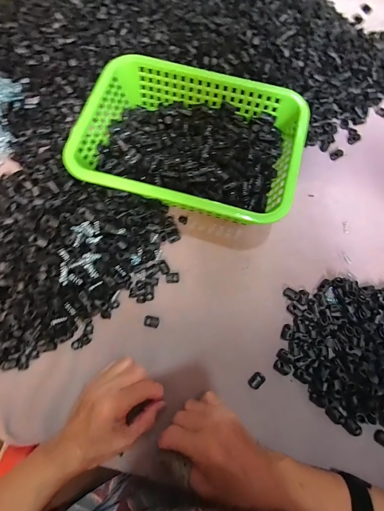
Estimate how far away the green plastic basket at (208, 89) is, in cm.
41.4
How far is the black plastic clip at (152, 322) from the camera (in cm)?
37.9
